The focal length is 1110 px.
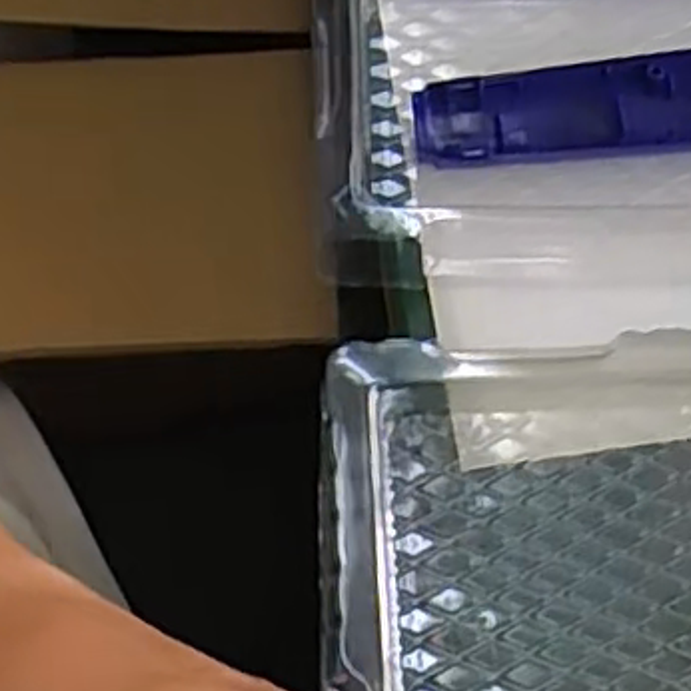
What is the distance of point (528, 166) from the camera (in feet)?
1.261

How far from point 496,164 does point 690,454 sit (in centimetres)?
11.8

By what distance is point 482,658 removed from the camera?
0.330 metres

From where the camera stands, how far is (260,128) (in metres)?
0.606

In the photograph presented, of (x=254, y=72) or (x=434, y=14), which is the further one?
(x=254, y=72)

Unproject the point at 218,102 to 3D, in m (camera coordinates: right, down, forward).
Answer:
(-0.064, -0.124, 0.594)

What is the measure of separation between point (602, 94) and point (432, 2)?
7.6 centimetres

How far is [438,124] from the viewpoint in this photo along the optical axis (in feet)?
1.287

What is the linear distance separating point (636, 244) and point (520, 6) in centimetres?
10.4

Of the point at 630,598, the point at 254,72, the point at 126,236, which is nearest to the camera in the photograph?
the point at 630,598

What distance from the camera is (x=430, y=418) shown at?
35.4cm

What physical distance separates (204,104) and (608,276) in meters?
0.288

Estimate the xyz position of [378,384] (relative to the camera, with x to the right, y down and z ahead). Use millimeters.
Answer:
(10, 12, 336)

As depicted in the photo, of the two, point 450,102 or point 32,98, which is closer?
point 450,102

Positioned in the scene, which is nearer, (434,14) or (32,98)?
(434,14)

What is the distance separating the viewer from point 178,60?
0.576 m

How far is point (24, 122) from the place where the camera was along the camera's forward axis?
1.974ft

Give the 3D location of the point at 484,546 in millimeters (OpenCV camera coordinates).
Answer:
(44, 63, 342)

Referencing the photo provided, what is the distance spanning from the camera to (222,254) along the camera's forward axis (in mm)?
658

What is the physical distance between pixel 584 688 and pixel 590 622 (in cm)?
2.0

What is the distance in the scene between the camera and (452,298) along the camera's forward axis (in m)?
0.377

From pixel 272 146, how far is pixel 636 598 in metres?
0.355

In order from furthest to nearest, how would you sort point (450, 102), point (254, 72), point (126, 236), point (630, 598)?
point (126, 236) → point (254, 72) → point (450, 102) → point (630, 598)
